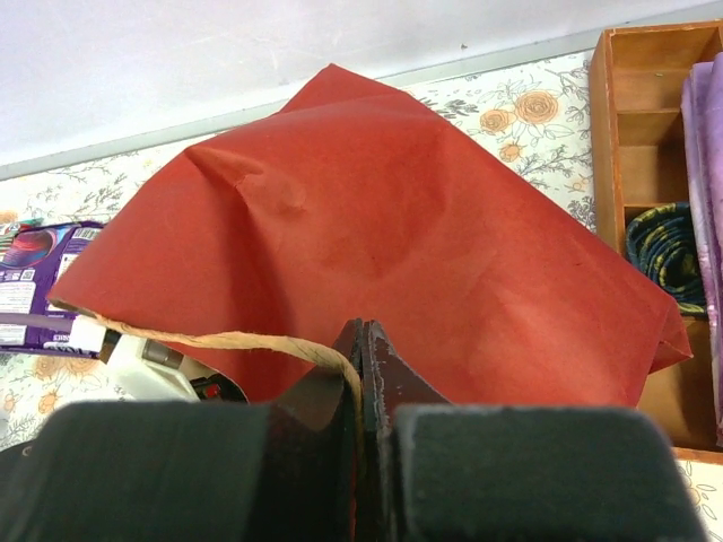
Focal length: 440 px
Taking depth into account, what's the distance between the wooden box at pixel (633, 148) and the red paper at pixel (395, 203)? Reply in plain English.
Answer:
The distance of the wooden box at pixel (633, 148) from the red paper at pixel (395, 203) is about 11.1 inches.
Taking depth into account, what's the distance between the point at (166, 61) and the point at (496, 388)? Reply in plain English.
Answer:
The distance of the point at (166, 61) from the point at (496, 388) is about 17.7 inches.
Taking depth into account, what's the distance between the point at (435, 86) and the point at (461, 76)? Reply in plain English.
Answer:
The distance of the point at (435, 86) from the point at (461, 76) is about 1.2 inches.
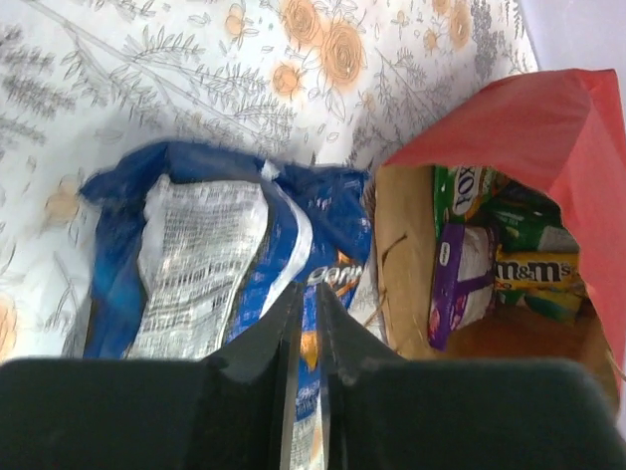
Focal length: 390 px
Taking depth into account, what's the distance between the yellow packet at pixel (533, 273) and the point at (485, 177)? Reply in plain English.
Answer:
The distance of the yellow packet at pixel (533, 273) from the point at (485, 177) is about 5.1 inches.
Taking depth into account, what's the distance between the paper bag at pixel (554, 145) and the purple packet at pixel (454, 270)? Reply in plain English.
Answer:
The distance of the paper bag at pixel (554, 145) from the purple packet at pixel (454, 270) is about 6.8 inches.
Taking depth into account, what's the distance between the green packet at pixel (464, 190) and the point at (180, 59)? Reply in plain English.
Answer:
The distance of the green packet at pixel (464, 190) from the point at (180, 59) is about 12.0 inches.
